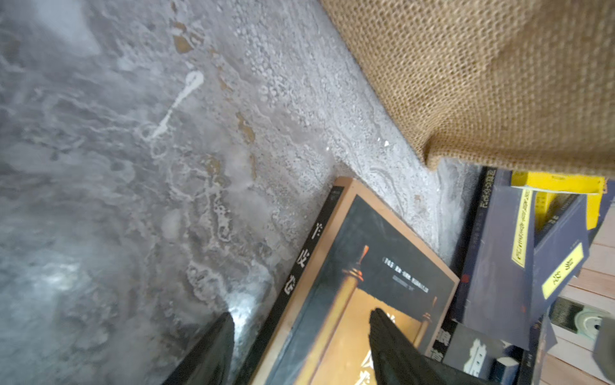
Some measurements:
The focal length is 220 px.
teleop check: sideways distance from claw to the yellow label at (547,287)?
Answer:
right 35.3 centimeters
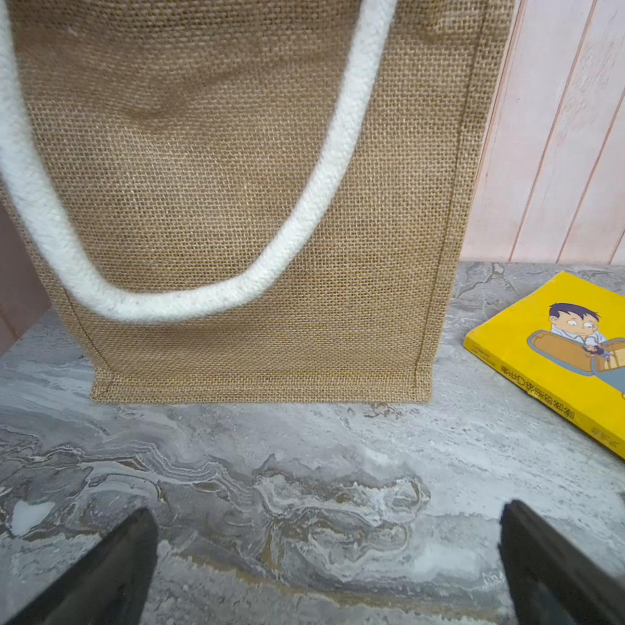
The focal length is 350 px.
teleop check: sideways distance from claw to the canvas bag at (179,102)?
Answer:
left 6.6 centimeters
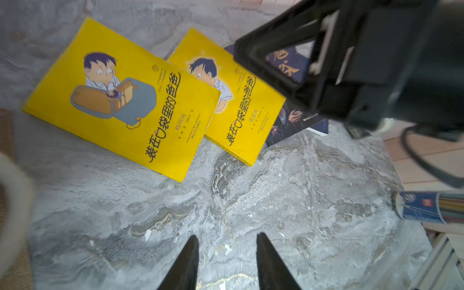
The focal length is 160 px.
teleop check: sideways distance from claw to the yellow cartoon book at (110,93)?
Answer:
left 16.6 centimeters
